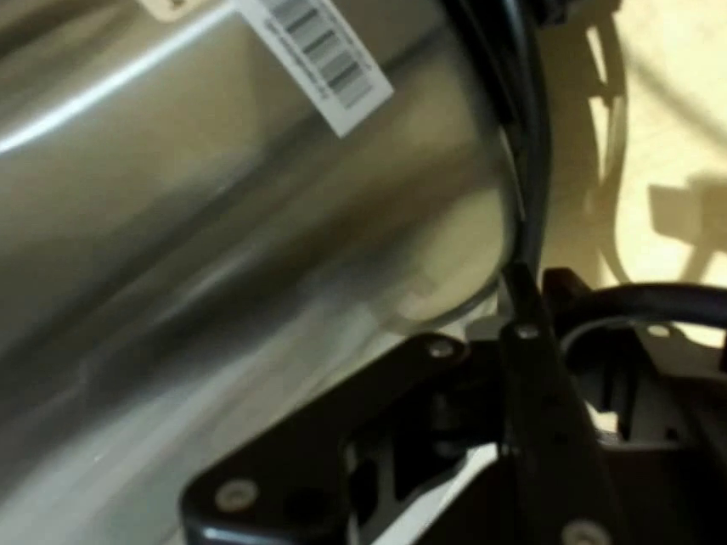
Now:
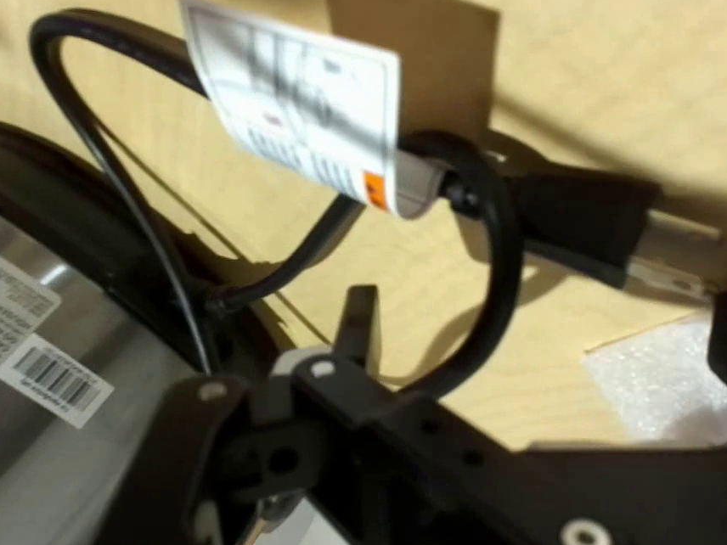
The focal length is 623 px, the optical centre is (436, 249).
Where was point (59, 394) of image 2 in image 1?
[318, 66]
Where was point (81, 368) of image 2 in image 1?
[352, 38]
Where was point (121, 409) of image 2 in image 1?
[395, 132]
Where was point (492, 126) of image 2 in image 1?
out of view
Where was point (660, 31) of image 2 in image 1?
out of view
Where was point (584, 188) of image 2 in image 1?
out of view
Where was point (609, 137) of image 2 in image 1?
out of view
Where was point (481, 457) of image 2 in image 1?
on the gripper
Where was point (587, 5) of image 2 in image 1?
out of view
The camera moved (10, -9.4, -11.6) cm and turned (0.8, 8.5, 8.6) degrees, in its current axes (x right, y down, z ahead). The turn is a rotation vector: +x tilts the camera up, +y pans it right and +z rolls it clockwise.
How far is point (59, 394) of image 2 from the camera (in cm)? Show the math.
Same point in image 1: (318, 66)
Lens distortion: small
With the camera's turn undone = (318, 66) rotated by (-0.8, -8.5, -8.6) degrees = (193, 95)
Shift in y = 95 - 394 = -299 px
Pixels from centre = 95 - 249 = -154 px
Depth = (focal length * move down - pixels from centre * move ahead) / shift = (623 * (-9.4) - (-154) * (-11.6)) / (-299) = (-5856.2 - 1786.4) / (-299) = -7642.6 / (-299) = 25.6 cm
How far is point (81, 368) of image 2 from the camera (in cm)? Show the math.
Same point in image 1: (352, 38)
Lens distortion: small
With the camera's turn undone = (352, 38) rotated by (-0.8, -8.5, -8.6) degrees = (225, 63)
Shift in y = 63 - 368 = -305 px
Pixels from centre = 63 - 249 = -186 px
Depth = (focal length * move down - pixels from centre * move ahead) / shift = (623 * (-9.4) - (-186) * (-11.6)) / (-305) = (-5856.2 - 2157.6) / (-305) = -8013.8 / (-305) = 26.3 cm
